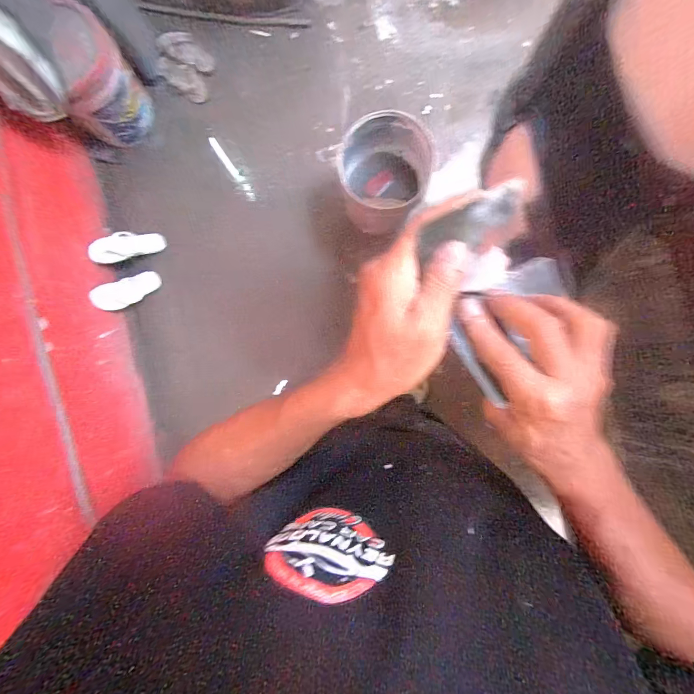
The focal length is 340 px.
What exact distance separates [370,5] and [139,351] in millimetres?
1665

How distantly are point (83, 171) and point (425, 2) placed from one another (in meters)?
1.458

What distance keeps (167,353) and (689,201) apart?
1.520 meters

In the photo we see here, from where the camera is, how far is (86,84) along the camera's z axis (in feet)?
3.782

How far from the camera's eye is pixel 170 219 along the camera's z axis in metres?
1.666

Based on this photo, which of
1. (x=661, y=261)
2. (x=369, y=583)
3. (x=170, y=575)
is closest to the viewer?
(x=369, y=583)

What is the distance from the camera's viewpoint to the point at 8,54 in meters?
0.874

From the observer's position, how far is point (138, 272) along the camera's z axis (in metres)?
1.367

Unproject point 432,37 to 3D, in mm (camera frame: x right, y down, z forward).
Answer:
(352, -1275, 1421)

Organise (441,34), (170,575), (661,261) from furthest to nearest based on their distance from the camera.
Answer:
(441,34), (661,261), (170,575)

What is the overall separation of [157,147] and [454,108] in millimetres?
1347

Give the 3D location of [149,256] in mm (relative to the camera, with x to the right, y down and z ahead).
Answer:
(-801, -366, 1398)

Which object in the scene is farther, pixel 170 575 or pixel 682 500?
pixel 682 500

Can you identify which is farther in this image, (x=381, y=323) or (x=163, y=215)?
(x=163, y=215)

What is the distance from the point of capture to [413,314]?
210 millimetres

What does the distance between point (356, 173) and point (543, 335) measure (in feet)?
3.868

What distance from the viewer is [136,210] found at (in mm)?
1503

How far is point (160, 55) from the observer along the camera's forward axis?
141.3cm

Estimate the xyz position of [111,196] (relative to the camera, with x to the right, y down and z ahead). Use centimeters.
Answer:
(-94.4, -60.1, 137.8)

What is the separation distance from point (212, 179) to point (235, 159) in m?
0.161

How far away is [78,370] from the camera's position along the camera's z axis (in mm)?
1041

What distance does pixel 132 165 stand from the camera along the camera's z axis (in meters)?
1.448

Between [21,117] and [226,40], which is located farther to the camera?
[226,40]
